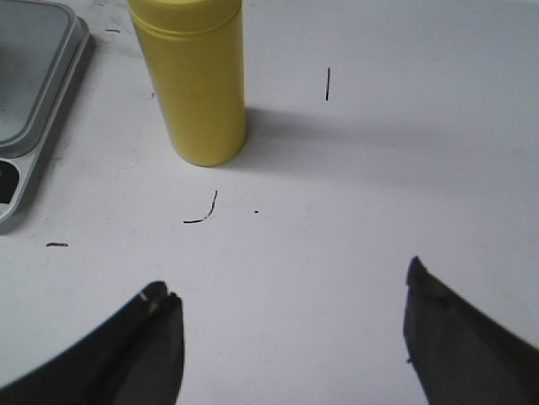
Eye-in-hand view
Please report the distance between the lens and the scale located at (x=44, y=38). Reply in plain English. Around 36.2 cm.
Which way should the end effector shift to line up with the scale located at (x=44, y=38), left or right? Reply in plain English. Hmm, left.
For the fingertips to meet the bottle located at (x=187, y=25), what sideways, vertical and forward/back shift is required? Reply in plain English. 5.3 cm to the left, 7.0 cm up and 14.5 cm forward in the hand's frame.
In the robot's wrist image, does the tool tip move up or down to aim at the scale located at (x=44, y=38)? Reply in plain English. It has to go up to point at the scale located at (x=44, y=38).
